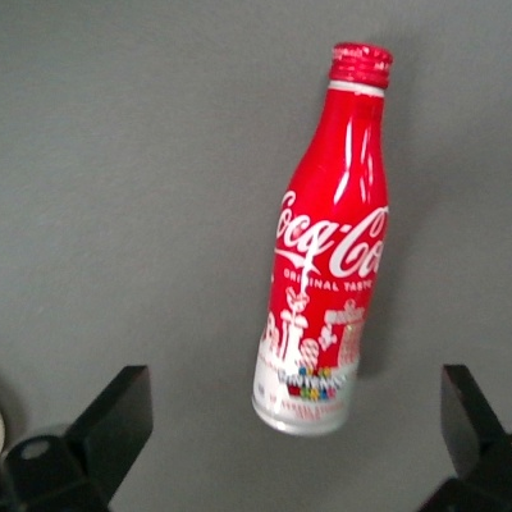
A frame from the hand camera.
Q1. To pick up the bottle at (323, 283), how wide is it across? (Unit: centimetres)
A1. 4.8

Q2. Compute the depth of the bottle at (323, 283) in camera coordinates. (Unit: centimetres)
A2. 21.1

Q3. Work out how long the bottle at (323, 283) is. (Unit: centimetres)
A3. 17.4

